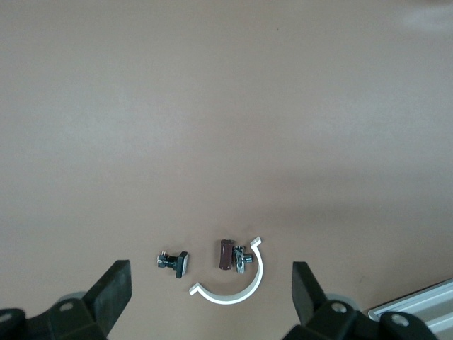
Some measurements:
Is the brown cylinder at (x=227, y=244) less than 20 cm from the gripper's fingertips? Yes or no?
no
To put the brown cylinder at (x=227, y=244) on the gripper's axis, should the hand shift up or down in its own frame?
down
